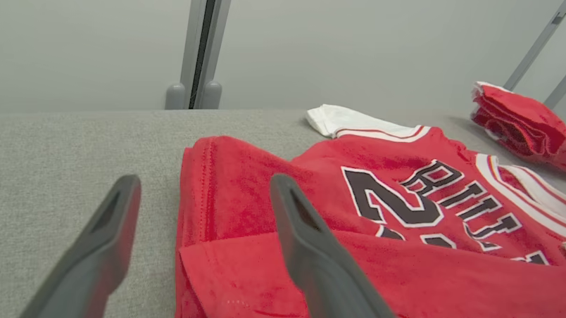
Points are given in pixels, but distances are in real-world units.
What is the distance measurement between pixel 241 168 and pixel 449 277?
0.147m

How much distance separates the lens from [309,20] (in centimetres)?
73.9

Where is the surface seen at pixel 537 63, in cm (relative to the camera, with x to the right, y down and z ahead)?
(79.5, -30.3, 123.2)

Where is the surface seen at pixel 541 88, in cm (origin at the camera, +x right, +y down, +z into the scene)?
(81.2, -22.5, 124.1)

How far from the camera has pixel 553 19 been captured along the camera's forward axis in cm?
109.8

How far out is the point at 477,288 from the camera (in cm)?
23.6

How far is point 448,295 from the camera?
0.740 feet

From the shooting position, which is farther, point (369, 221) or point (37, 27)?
point (37, 27)

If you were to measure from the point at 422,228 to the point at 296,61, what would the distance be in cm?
58.0

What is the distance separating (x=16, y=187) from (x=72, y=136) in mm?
81

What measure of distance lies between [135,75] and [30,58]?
0.177m

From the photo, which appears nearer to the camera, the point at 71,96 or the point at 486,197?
the point at 486,197

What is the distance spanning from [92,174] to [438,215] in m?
0.267

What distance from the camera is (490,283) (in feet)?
0.794

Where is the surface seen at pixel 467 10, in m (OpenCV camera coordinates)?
(0.445, -0.363, 0.930)

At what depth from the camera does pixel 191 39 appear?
63.0 centimetres

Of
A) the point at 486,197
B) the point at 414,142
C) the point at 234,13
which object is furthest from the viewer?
the point at 234,13

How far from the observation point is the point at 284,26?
0.720 m

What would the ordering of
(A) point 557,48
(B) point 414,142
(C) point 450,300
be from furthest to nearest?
(A) point 557,48, (B) point 414,142, (C) point 450,300

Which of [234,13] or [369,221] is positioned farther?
[234,13]

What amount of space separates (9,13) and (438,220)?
613mm

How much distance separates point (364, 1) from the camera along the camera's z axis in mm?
771

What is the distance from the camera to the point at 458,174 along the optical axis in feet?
1.066
